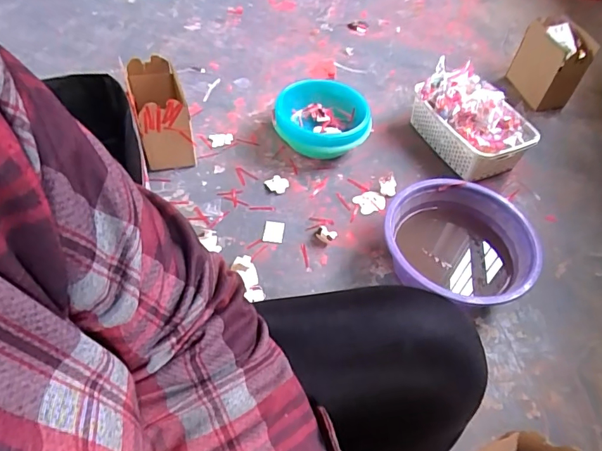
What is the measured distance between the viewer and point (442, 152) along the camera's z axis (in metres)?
1.108

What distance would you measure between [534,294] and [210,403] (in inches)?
33.68

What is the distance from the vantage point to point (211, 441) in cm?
25.9

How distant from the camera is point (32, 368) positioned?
166mm

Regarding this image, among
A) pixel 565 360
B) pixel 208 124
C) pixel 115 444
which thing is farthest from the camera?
pixel 208 124

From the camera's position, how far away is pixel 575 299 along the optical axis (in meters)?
0.937

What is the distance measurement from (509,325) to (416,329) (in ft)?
2.059

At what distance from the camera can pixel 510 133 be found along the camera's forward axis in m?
1.028

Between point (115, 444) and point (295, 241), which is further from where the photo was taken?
point (295, 241)

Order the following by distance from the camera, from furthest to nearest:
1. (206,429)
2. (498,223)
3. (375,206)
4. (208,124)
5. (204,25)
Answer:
(204,25)
(208,124)
(375,206)
(498,223)
(206,429)

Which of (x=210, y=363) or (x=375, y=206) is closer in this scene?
(x=210, y=363)

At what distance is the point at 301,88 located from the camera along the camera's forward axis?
112.9 centimetres

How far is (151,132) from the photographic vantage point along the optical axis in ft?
3.260

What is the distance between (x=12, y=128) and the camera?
15.4cm

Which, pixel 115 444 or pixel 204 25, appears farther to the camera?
pixel 204 25

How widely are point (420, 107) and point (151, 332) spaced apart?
3.391 ft

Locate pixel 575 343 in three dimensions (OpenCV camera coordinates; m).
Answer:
(0.532, 0.228, 0.876)

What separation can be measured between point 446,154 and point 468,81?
7.20 inches

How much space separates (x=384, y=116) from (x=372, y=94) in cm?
9.7

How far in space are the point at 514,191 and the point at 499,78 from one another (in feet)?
1.536

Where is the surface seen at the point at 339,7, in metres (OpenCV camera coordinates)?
(0.134, -0.763, 1.581)

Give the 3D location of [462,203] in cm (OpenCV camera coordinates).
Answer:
(34.2, -4.8, 95.3)

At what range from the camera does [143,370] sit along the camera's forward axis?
0.849 ft
